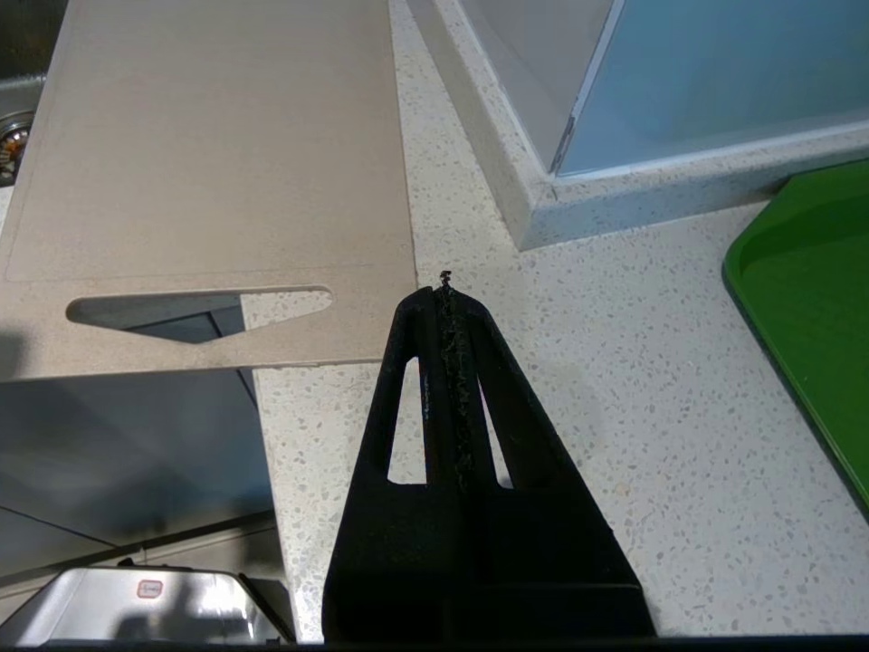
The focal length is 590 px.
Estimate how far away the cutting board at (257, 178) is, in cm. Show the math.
True size ≈ 25.5 cm
Opposite edges: (13, 191), (404, 171)
Size in the image = √((404 − 13)² + (191 − 171)²) = 392 px
Depth = focal length × true size / size in the image = 590 × 25.5 / 392 = 38.4 cm
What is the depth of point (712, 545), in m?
0.283
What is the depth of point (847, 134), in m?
0.360
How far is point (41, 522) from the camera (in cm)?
78.4
